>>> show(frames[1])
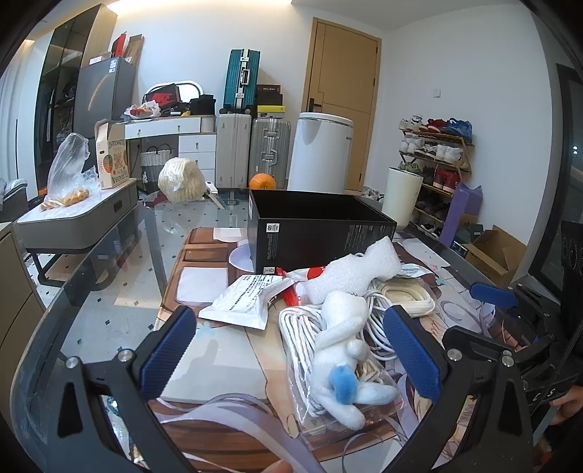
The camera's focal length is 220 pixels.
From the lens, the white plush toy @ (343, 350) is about 0.12m away.
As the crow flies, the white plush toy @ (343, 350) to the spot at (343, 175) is 0.46m.
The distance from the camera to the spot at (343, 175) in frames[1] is 0.51m.
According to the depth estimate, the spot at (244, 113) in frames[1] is 1.70m from the camera.
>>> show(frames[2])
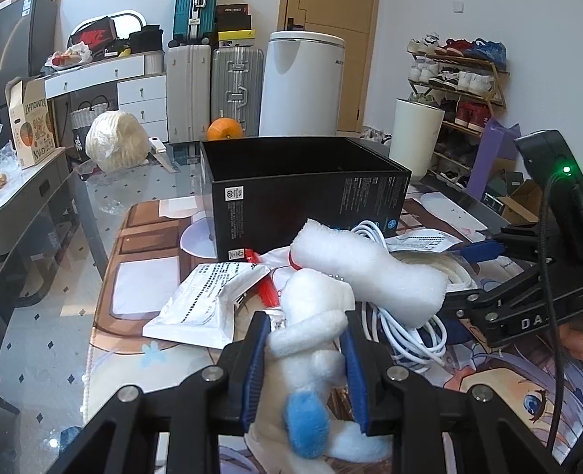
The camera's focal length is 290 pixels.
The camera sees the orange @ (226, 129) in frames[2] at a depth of 0.45m.
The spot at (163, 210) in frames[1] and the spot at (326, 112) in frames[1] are 2.39m apart.
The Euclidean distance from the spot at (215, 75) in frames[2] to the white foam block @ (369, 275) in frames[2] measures 1.89m.
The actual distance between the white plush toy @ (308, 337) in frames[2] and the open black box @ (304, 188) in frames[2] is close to 0.13m.
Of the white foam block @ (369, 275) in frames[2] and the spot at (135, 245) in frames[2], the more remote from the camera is the spot at (135, 245) in frames[2].
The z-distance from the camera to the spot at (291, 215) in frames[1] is 0.34m.
